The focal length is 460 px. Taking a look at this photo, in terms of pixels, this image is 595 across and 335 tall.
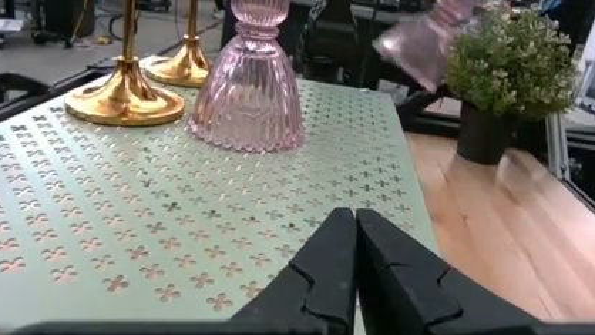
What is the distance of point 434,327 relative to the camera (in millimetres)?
58

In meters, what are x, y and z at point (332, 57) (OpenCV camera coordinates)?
(0.054, -0.169, 0.703)

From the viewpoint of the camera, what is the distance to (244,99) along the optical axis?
1.005ft

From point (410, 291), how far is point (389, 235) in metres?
0.023

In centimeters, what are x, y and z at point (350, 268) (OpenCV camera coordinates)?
(0.9, 1.6, 7.6)

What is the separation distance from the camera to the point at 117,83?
33.6cm

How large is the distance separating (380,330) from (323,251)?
1.7 cm

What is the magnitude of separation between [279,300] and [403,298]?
1.8 centimetres

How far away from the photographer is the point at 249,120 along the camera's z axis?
0.308 meters

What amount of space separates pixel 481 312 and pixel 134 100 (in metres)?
0.320

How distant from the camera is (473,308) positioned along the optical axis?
0.201 ft

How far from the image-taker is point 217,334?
36 mm

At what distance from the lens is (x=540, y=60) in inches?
19.59

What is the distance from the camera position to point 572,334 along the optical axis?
35 mm

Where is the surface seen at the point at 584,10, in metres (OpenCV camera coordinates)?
(0.468, -0.255, 0.718)

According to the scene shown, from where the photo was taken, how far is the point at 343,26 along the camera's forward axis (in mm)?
680
